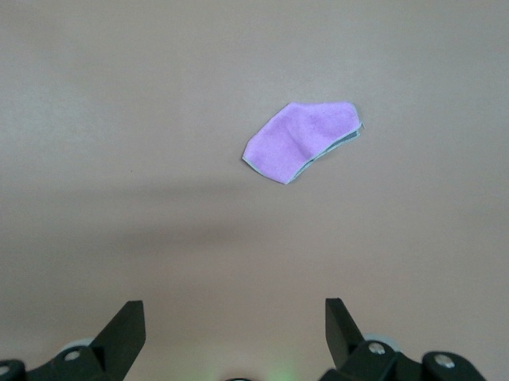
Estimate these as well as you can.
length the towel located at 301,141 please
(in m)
0.227 metres.
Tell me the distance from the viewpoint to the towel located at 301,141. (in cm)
60.4 centimetres.
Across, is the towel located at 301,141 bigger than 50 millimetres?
Yes.
